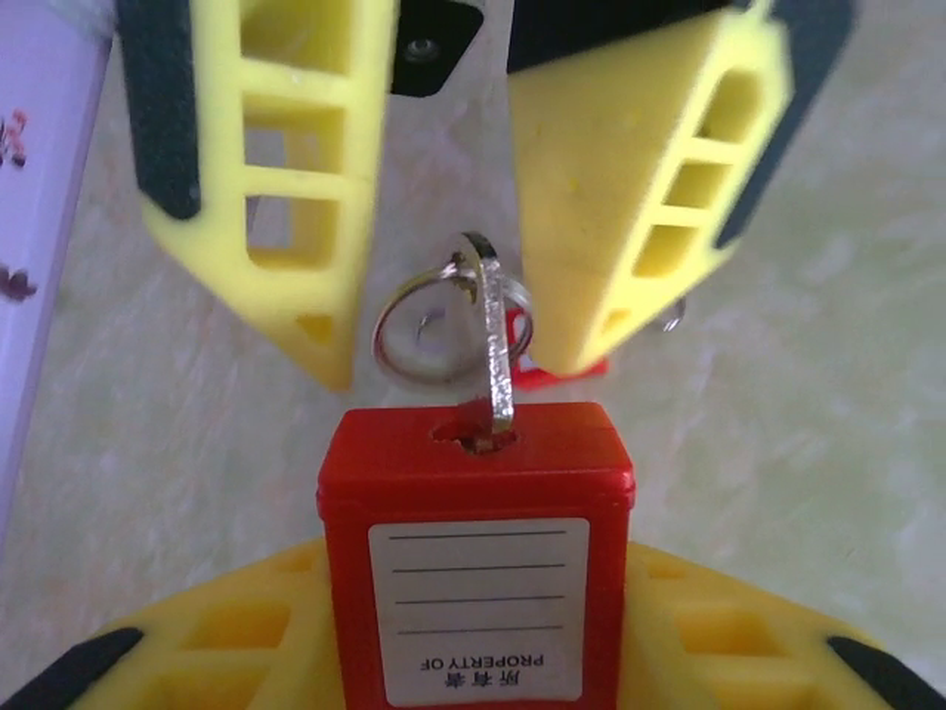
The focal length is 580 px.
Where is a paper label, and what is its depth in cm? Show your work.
Location: (478, 599)
Edge pixels: (379, 616), (585, 609)
Apparent span = sqrt((585 - 379)^2 + (616 - 609)^2) = 206 px
True span ≈ 2.6 cm
Depth = focal length * true span / apparent span = 580 * 2.6 / 206 = 7.3 cm
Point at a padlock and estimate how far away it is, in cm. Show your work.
Location: (478, 531)
Edge pixels: (321, 472), (631, 472)
Apparent span = 631 - 321 = 310 px
True span ≈ 3.6 cm
Depth = focal length * true span / apparent span = 580 * 3.6 / 310 = 6.7 cm
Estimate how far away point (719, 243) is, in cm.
9.6
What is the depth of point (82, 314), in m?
0.498
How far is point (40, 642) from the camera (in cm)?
40.6
